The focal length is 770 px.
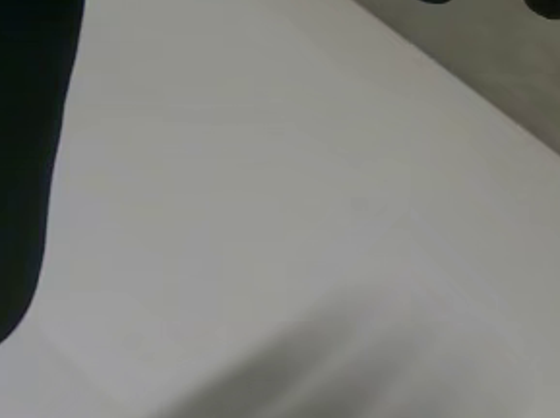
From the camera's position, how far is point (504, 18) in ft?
2.240

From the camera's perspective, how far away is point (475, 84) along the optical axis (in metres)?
0.708

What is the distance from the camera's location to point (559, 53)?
663 millimetres

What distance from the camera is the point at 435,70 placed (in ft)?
2.264

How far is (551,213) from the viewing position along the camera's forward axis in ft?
1.860
